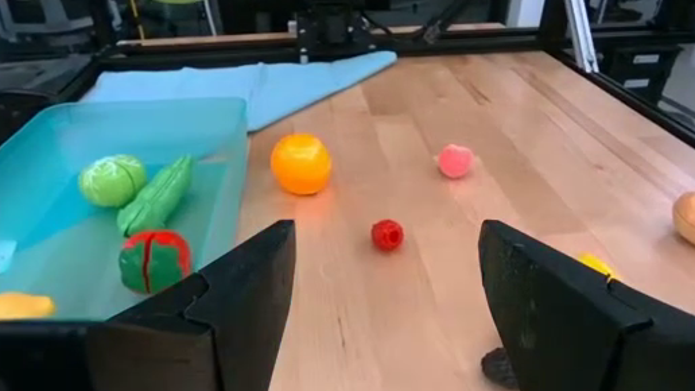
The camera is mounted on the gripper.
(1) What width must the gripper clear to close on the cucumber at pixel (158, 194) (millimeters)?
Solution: The real width of the cucumber at pixel (158, 194) is roughly 34 mm.
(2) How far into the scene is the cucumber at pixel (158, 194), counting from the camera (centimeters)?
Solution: Along the camera's viewing axis, the cucumber at pixel (158, 194) is 35.0 cm out.
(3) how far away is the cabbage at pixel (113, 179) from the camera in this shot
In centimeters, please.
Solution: From the viewpoint of this photo, the cabbage at pixel (113, 179) is 35.7 cm away.
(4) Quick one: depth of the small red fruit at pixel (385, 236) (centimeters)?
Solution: In camera coordinates, the small red fruit at pixel (385, 236) has a depth of 32.9 cm.
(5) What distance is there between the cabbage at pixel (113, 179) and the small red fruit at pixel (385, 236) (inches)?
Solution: The 3D distance between the cabbage at pixel (113, 179) and the small red fruit at pixel (385, 236) comes to 8.9 in.
